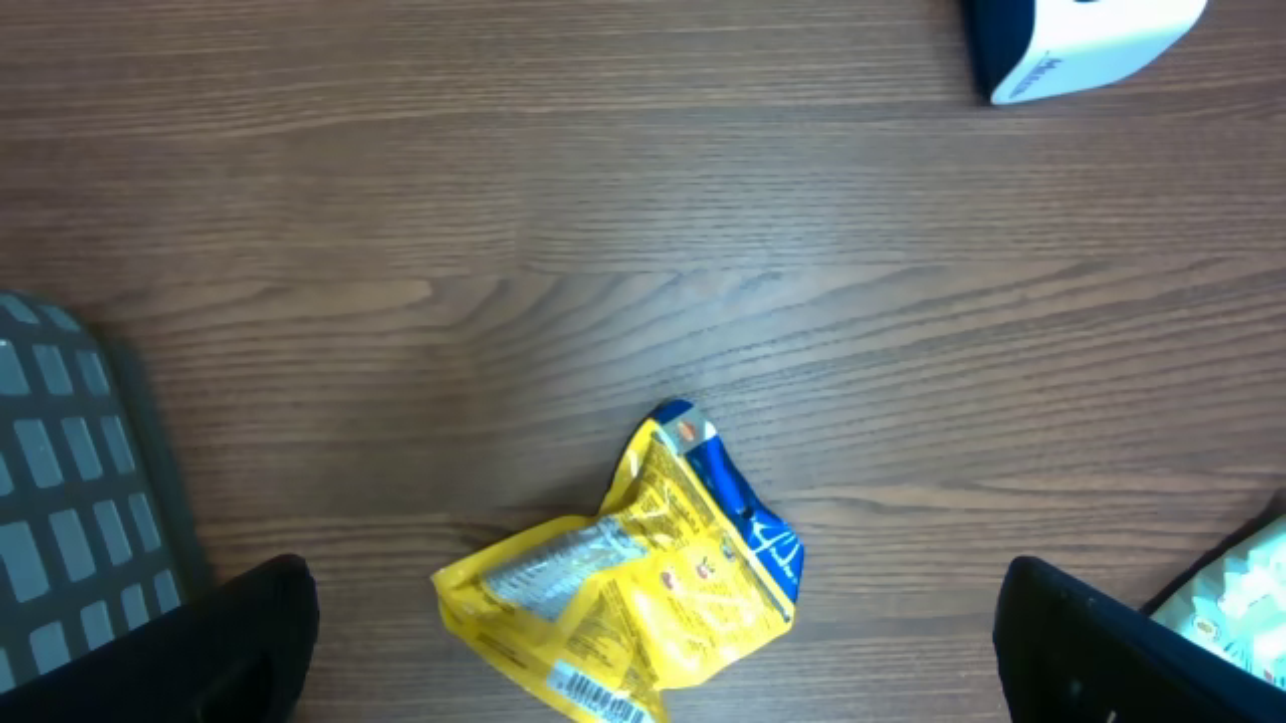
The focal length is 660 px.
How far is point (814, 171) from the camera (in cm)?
35.9
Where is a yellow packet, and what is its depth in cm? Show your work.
Location: (633, 583)
Edge pixels: (510, 679), (756, 494)
Apparent size = √((756 − 510)² + (679 − 494)²) = 308 px
Real size ≈ 14.8 cm
Depth = focal length × real size / apparent size = 660 × 14.8 / 308 = 31.7 cm
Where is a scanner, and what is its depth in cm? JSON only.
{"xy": [1086, 39], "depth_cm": 31.0}
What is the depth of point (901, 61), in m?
0.363
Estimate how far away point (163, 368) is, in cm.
33.7
